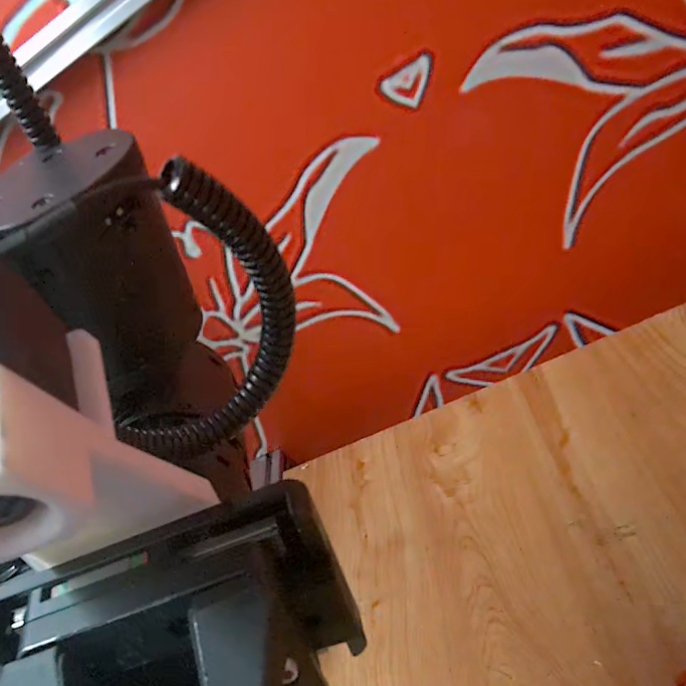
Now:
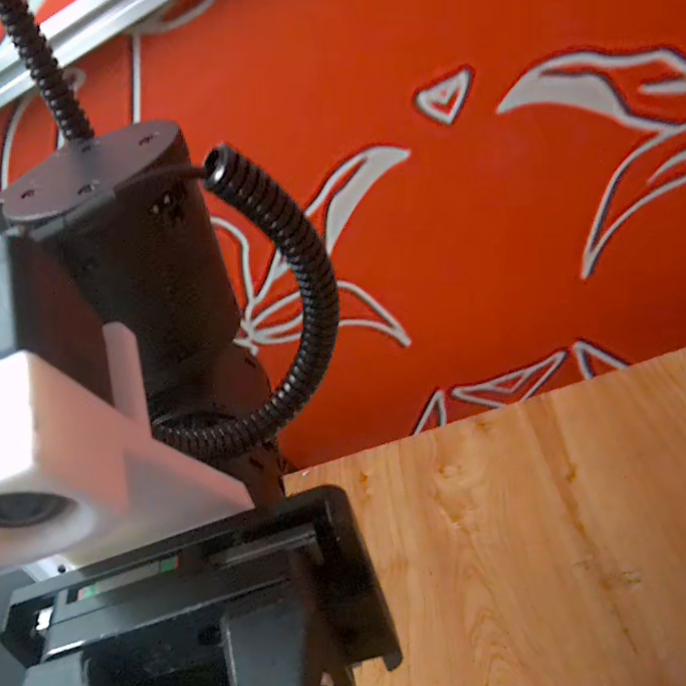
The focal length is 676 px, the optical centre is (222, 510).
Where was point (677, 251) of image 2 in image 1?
[658, 212]
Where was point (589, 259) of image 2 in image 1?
[569, 229]
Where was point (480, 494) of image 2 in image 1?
[474, 468]
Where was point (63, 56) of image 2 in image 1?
[37, 80]
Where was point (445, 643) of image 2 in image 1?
[442, 613]
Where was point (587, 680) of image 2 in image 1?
[583, 634]
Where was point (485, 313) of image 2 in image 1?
[470, 293]
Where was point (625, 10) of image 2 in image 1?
out of view
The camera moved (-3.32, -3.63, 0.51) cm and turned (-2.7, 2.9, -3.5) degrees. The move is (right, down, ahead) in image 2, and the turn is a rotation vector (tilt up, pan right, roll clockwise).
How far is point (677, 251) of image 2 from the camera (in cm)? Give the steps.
Same point in image 1: (658, 212)
Lens distortion: small, but non-square pixels can throw off triangulation
Estimated depth: about 59.8 cm
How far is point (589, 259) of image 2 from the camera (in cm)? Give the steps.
Same point in image 1: (569, 229)
Lens distortion: small, but non-square pixels can throw off triangulation
Estimated depth: about 61.1 cm
